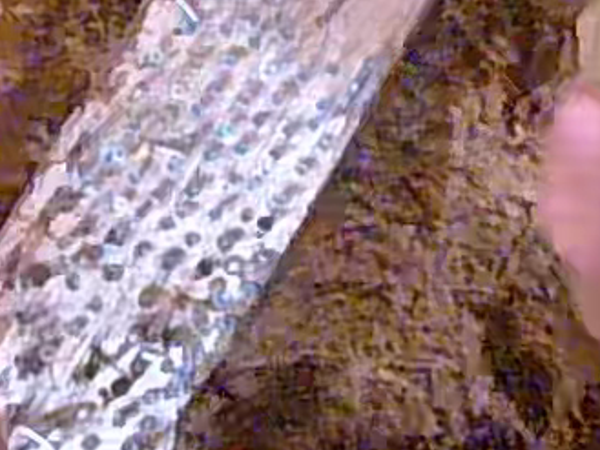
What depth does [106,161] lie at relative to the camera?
0.494m

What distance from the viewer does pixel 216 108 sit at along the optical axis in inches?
19.73

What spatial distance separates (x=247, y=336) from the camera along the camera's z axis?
570mm

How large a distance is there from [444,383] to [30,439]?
210 mm

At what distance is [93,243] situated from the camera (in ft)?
1.626

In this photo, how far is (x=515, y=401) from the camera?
58.0 centimetres

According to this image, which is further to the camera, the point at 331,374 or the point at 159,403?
the point at 331,374

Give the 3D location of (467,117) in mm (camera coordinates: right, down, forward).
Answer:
(87, -56, 577)

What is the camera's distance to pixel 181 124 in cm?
49.9

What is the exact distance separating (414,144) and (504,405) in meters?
0.141

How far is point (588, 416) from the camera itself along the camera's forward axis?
571 millimetres

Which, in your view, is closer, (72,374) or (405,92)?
(72,374)

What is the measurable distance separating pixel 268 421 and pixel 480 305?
0.124 metres

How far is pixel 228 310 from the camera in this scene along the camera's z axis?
0.512 metres

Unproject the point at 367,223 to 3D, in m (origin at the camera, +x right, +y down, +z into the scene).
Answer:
(0.035, -0.001, 0.579)

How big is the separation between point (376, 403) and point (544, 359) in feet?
0.293

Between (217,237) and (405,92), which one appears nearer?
(217,237)

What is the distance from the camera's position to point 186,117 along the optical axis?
19.64 inches

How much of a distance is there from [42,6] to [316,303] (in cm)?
20.0

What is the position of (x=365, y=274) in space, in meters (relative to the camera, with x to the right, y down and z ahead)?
(0.034, 0.025, 0.580)

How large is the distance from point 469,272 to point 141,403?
0.185 metres
